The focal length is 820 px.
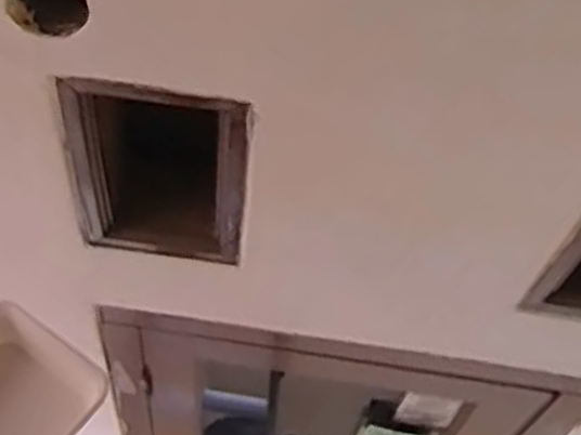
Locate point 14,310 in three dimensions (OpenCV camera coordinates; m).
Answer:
(-0.198, 0.067, 0.575)

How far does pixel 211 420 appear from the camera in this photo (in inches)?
108.15

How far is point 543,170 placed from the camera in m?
0.66

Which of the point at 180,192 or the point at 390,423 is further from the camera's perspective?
the point at 390,423

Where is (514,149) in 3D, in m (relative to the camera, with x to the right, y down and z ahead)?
(0.167, -0.051, 0.632)

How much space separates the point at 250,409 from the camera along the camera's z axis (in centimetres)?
222.2

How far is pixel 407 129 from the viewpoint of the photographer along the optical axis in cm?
63.6

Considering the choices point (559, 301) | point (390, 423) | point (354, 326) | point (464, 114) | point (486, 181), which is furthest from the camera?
point (390, 423)

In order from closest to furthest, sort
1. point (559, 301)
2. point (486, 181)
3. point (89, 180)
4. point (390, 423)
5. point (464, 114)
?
point (464, 114) < point (486, 181) < point (89, 180) < point (559, 301) < point (390, 423)

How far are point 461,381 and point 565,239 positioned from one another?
0.32 m

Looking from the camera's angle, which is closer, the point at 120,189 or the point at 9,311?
the point at 9,311

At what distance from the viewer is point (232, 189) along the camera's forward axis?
2.397 feet

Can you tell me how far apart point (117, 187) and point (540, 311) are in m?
0.45

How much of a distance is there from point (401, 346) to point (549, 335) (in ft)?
0.51

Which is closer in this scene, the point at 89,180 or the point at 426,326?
the point at 89,180

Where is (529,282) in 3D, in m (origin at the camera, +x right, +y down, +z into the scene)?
(0.223, 0.062, 0.796)

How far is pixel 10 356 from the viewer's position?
59.5 centimetres

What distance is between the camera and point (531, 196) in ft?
2.25

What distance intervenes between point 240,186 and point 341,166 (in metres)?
0.10

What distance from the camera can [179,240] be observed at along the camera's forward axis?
83.2 cm

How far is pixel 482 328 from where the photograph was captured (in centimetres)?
87.3

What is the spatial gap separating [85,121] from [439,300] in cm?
39.5

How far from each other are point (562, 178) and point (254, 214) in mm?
264
